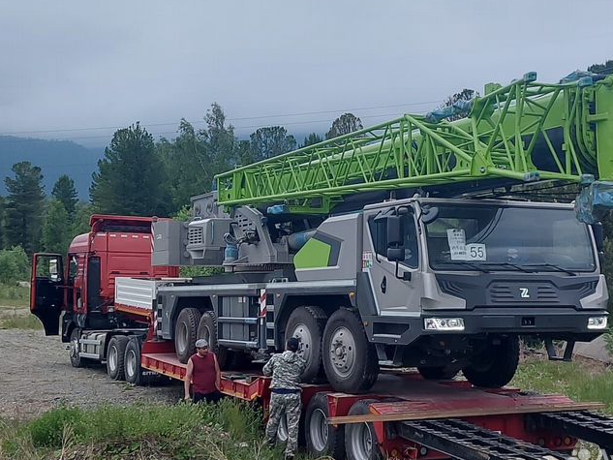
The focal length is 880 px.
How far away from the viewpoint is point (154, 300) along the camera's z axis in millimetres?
17370

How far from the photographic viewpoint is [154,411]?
10.2 meters

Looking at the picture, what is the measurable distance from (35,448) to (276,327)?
4048mm

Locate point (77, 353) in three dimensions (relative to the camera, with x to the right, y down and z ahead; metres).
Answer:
(-5.72, 3.10, 22.05)

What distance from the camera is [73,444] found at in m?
9.25

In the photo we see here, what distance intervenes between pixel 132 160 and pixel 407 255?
63321mm

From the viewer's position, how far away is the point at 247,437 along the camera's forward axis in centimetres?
1106

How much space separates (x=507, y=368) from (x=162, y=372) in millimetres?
6618

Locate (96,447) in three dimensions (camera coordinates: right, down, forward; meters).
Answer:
(-2.19, 2.27, 9.19)

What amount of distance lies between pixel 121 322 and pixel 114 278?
115 centimetres

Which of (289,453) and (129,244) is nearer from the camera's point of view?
(289,453)

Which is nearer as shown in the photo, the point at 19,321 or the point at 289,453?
the point at 289,453

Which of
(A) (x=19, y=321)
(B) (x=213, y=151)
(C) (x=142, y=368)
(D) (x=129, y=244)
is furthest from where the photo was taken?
(B) (x=213, y=151)

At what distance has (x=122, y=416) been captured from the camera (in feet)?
31.9

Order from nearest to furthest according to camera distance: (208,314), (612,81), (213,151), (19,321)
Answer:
(612,81)
(208,314)
(19,321)
(213,151)

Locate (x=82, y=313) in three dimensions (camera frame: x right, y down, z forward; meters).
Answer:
(-5.54, 2.06, 21.82)

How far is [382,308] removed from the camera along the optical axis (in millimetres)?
10065

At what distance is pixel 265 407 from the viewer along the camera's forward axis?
11785 millimetres

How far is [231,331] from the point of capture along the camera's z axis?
13906 millimetres

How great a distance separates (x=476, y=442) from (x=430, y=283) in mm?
1715

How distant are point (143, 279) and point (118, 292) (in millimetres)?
915

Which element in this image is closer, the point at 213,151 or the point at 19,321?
the point at 19,321

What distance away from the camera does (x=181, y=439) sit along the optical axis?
377 inches
